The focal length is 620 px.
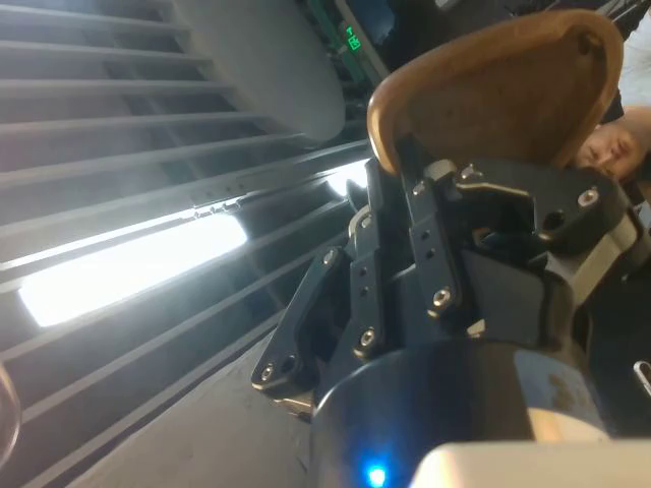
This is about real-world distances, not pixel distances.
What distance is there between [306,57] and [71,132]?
1.962 m

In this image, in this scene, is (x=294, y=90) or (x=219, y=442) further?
(x=294, y=90)

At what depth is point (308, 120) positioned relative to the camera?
12.438 ft

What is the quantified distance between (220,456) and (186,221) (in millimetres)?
976

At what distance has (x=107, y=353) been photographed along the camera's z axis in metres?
2.270

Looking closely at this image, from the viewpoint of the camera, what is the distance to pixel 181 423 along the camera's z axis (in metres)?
2.354

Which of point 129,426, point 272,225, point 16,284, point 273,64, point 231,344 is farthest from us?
point 273,64

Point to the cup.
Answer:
[499,92]

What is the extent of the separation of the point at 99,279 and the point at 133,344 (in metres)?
0.316

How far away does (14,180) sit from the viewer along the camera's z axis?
84.23 inches

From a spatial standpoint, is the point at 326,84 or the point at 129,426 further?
the point at 326,84

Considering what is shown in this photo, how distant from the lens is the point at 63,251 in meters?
2.107

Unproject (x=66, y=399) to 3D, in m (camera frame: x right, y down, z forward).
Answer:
(-0.869, 0.479, 2.075)

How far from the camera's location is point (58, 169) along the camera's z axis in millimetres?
2288

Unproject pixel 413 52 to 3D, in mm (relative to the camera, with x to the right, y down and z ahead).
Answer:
(607, -1441, 4410)

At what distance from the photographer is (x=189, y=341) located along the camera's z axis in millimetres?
2571

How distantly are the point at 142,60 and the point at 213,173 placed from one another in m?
0.616

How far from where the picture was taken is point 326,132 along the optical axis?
12.833ft
